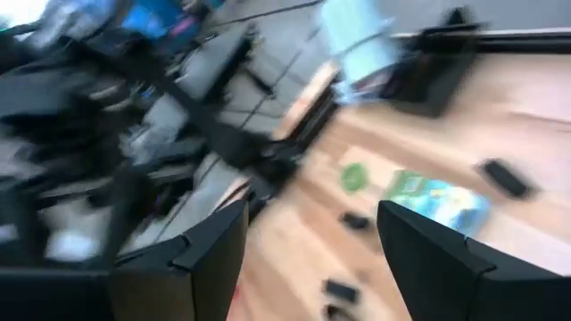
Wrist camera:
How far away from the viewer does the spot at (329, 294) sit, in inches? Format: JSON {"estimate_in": 16.5}
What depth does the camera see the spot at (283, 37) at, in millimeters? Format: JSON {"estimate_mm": 3499}
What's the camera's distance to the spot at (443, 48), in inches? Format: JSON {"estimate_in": 19.7}
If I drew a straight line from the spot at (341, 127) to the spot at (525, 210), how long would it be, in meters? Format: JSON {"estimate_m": 0.350}
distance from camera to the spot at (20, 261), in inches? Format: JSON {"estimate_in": 7.4}
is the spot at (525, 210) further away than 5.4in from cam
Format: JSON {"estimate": true}
